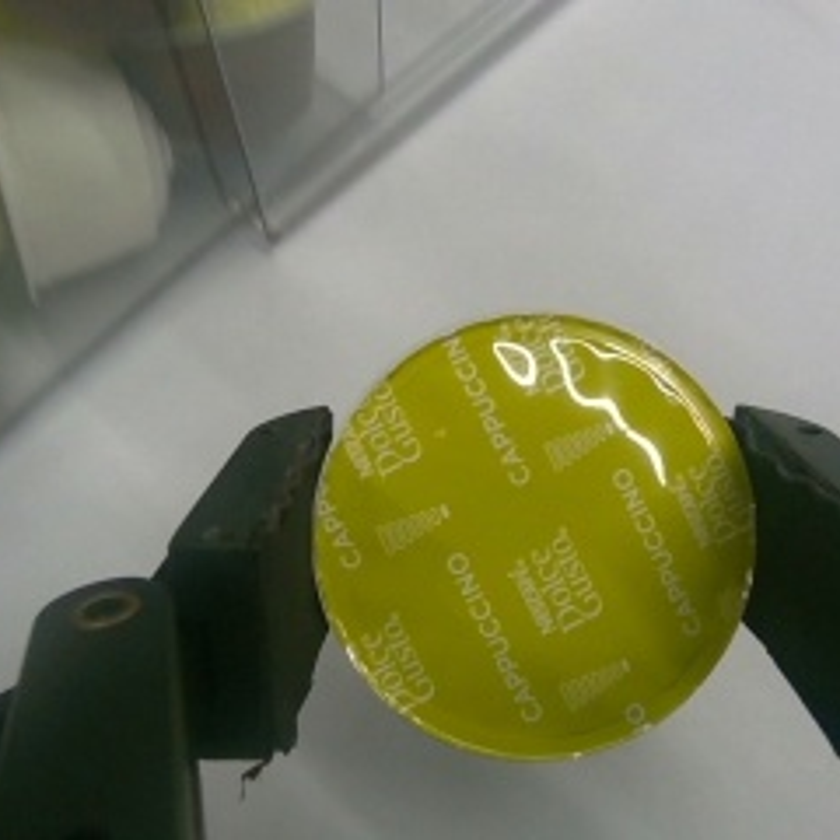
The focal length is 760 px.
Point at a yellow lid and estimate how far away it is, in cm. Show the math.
Location: (533, 502)
Edges: (533, 316), (533, 757)
Span in the image = 757 - 316 = 441 px
Real span: about 5.0 cm
Distance from the camera = focal length * real span / span in the image = 760 * 5.0 / 441 = 8.6 cm
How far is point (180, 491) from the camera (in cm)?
16.1
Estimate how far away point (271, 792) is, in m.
0.142
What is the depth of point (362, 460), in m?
0.089
